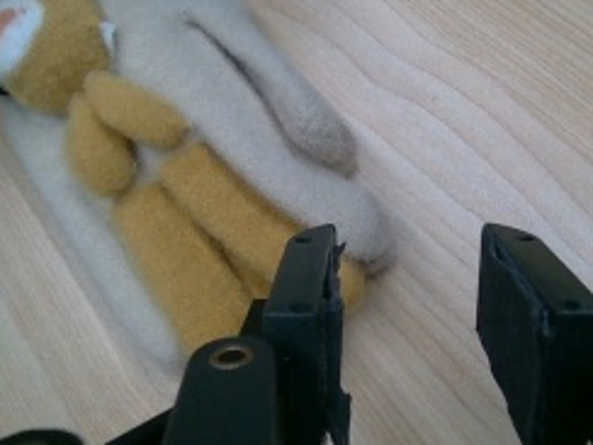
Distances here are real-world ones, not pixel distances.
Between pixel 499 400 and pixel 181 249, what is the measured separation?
3.94 inches

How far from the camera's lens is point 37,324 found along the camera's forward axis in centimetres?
17.6

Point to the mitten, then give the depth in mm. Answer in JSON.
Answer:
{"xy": [212, 96], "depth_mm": 157}

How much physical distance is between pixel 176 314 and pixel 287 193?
1.80 inches

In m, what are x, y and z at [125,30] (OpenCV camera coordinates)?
(-0.049, -0.056, 0.161)

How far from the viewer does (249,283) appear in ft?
0.502

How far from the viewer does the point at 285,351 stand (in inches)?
2.93

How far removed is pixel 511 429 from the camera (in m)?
0.141

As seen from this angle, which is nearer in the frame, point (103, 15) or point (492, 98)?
point (103, 15)

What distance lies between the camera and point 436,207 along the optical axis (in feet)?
0.556

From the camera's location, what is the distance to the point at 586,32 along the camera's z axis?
0.186 m

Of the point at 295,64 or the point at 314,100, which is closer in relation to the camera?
the point at 314,100

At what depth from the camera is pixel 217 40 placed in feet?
0.548

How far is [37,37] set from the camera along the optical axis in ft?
0.495

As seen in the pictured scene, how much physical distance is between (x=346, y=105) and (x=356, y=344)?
8.5 cm

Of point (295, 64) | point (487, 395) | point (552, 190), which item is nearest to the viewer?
point (487, 395)

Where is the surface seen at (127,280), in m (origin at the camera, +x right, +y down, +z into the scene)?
(-0.049, 0.017, 0.162)

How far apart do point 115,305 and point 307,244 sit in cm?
8.9
